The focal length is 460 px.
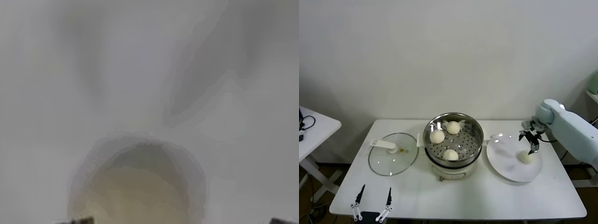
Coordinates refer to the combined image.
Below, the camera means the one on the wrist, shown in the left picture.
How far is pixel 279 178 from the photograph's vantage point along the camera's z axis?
1.030 feet

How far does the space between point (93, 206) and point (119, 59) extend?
0.319ft

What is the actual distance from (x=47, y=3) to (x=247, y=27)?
0.429 ft

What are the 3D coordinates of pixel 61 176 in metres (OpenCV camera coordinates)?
(-0.058, 0.043, 0.307)

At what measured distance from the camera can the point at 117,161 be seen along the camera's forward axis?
308mm

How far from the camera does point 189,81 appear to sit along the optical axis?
1.008 ft

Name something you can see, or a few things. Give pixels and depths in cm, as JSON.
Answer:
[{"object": "white plate", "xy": [298, 85], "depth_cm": 31.0}]

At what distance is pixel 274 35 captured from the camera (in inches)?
12.09

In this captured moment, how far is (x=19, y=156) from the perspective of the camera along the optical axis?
0.303 metres

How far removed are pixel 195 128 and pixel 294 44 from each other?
0.087 metres

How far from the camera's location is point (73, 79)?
0.992 feet

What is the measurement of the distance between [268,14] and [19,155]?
0.189 m

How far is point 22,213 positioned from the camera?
12.03 inches

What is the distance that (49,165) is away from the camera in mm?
306

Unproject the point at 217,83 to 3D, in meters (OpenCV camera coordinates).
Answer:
(0.046, -0.019, 0.308)
